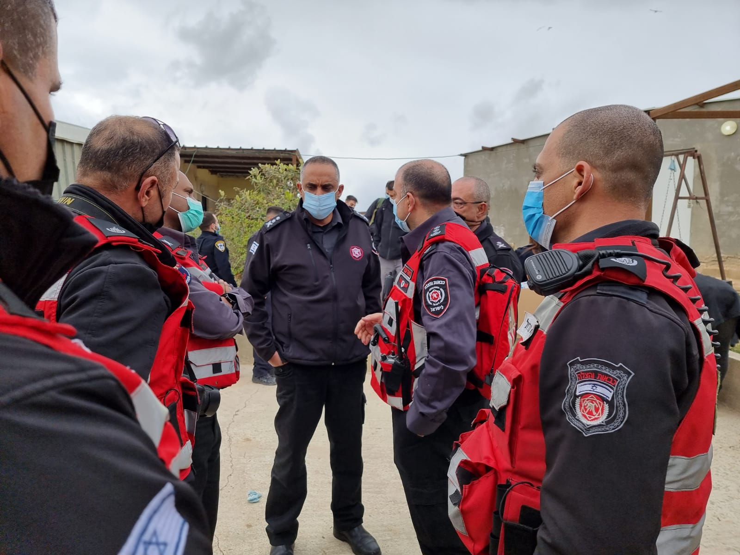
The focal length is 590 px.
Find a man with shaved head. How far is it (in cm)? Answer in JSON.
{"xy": [132, 263], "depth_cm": 108.5}
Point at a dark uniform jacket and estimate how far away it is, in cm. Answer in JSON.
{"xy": [443, 328], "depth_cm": 150.8}
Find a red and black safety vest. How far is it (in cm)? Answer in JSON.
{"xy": [169, 333], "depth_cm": 118.5}
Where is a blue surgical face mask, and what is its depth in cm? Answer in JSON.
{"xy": [537, 213], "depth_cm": 124.5}
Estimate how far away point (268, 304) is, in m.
2.165
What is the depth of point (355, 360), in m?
2.032
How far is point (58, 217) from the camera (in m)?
0.620
